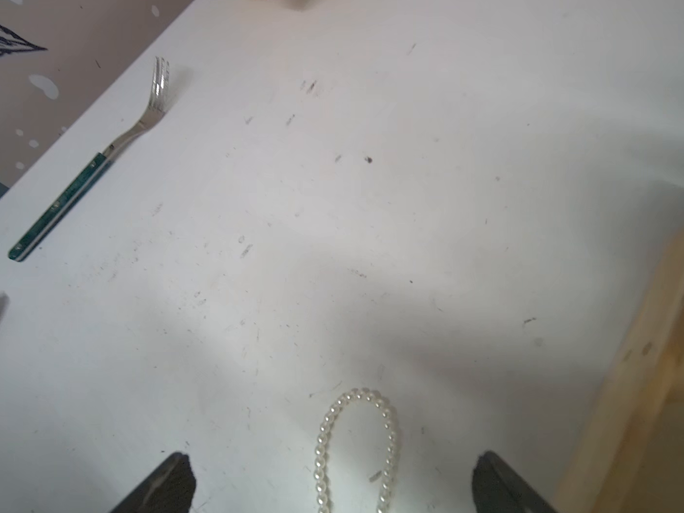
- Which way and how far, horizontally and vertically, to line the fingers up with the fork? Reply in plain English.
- That's 22 cm left and 4 cm up.
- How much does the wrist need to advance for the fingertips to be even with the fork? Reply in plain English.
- About 25 cm.
